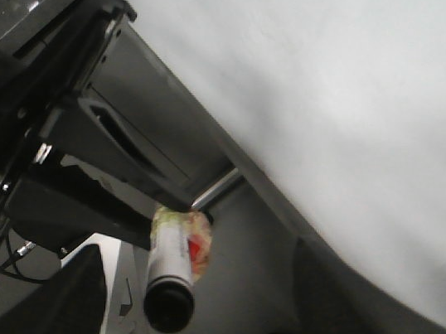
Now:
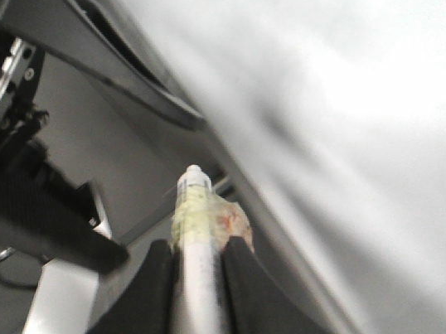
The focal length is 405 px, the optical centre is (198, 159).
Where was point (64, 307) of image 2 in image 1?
hidden
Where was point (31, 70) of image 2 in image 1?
moved
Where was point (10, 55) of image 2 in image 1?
moved
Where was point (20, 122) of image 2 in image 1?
moved
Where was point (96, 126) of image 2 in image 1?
hidden
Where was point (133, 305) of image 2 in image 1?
on the gripper
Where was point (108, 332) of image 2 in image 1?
on the gripper
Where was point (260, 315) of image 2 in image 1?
on the gripper
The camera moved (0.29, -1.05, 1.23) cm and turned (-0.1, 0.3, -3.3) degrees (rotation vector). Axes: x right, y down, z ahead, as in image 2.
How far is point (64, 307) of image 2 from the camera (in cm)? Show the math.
Same point in image 1: hidden, so can't triangulate
Depth by eye ≈ 53.4 cm
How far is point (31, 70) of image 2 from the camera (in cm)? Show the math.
Same point in image 1: it moved, so can't triangulate
Depth by eye ≈ 18.6 cm
